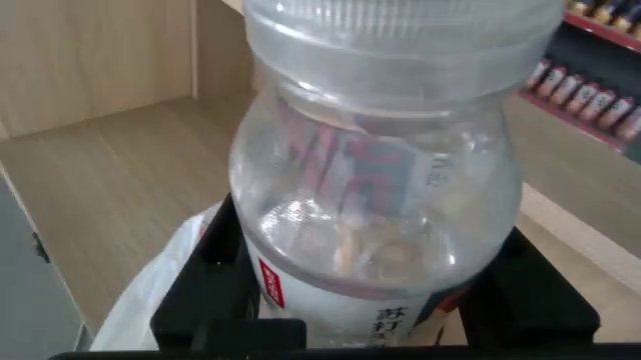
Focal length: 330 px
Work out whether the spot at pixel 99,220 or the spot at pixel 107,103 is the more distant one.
The spot at pixel 107,103

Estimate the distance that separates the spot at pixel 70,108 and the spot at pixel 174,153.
17.9 cm

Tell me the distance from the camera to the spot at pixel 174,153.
56.2 cm

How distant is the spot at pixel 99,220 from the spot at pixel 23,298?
87.1 cm

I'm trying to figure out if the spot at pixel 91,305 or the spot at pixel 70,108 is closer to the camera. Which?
The spot at pixel 91,305

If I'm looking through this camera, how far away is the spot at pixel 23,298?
99.2 cm

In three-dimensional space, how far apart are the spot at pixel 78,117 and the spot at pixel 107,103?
5.1 cm

